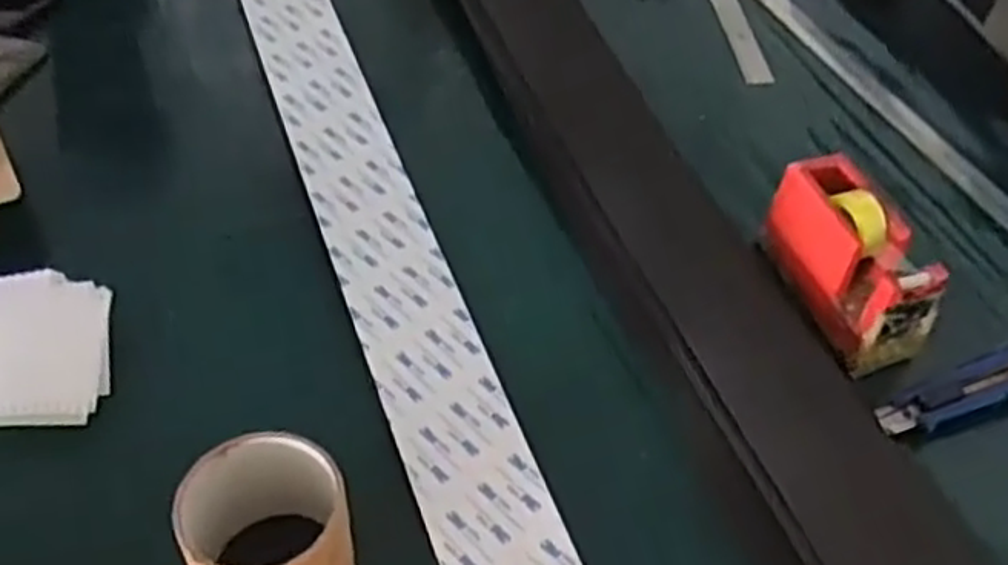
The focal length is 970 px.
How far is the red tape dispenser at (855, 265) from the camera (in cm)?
66.8
